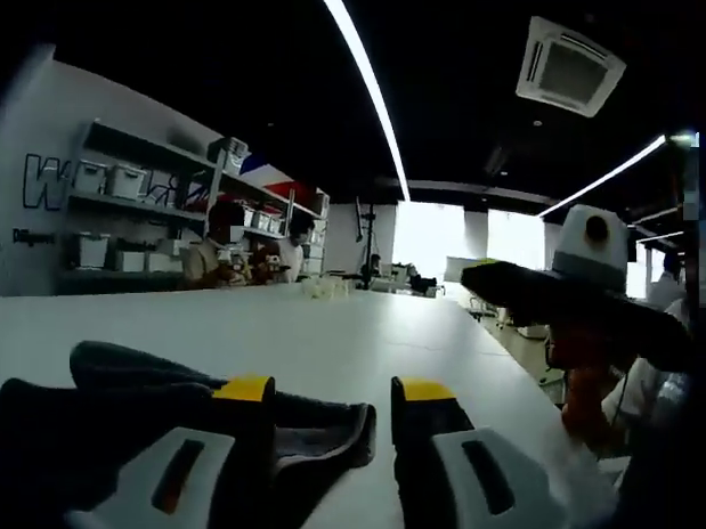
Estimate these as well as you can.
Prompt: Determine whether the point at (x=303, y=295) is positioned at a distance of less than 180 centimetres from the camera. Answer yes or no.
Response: yes

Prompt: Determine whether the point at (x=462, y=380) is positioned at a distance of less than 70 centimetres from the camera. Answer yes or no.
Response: yes

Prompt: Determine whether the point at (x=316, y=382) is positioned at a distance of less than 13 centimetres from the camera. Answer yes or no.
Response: no

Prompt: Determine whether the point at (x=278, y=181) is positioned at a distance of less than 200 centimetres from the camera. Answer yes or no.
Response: no

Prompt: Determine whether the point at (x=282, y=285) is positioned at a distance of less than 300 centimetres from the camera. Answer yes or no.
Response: yes

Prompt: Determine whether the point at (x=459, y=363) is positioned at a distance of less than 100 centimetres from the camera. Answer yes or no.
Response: yes

